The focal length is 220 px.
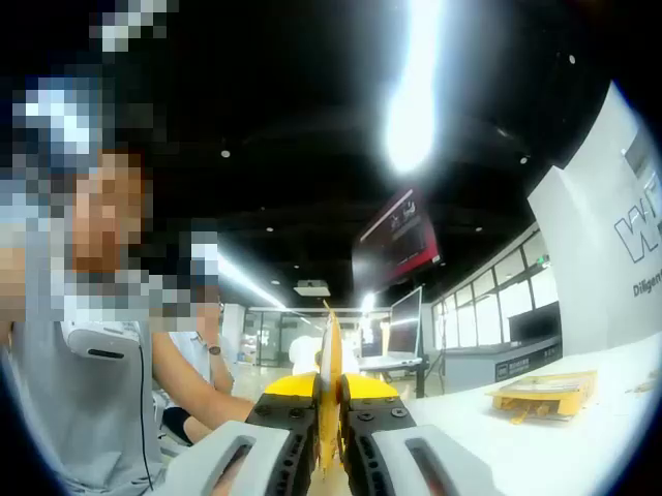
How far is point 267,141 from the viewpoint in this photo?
1.92 meters

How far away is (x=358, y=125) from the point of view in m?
1.81

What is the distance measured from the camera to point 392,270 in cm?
94.3

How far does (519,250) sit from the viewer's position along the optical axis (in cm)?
353.2

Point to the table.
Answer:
(580, 444)

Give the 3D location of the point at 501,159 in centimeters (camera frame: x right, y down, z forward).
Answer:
(213.7, -141.6, 194.3)

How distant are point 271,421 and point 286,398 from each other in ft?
0.06

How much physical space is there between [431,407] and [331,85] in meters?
2.24

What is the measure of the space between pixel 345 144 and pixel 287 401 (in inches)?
93.18

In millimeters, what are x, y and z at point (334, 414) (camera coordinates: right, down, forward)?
(0, 74, 94)

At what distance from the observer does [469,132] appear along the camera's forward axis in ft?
5.66

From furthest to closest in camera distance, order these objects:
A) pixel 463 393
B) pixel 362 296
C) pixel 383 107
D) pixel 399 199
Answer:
1. pixel 383 107
2. pixel 362 296
3. pixel 399 199
4. pixel 463 393

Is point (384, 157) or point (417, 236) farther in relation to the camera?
point (384, 157)

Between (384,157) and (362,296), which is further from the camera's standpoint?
(384,157)

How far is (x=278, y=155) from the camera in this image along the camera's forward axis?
6.895 ft

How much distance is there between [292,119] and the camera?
5.649ft

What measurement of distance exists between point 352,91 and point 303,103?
459 mm

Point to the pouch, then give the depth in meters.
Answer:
(331, 362), 0.104 meters

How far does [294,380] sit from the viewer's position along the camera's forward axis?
3.72 inches
